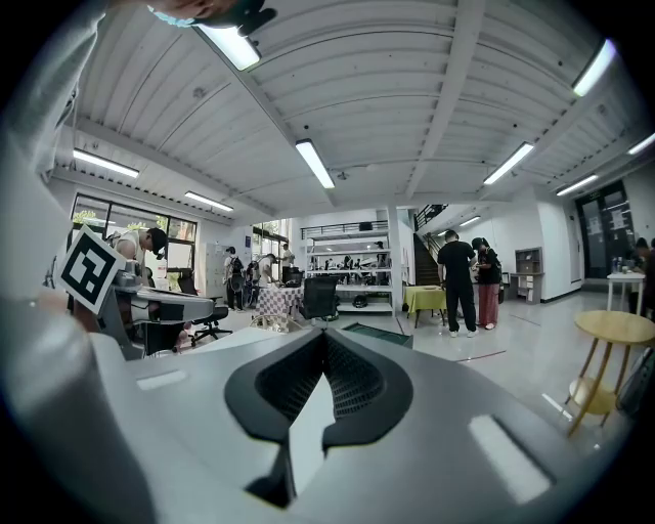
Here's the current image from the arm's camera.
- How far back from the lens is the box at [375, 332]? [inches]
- 21.5 in
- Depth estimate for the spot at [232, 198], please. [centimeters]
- 318.2 cm
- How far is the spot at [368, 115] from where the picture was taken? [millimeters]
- 1498 mm
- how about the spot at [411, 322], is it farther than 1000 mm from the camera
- yes
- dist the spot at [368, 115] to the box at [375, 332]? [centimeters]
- 228.3 cm
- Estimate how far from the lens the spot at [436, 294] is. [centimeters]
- 225.4 cm
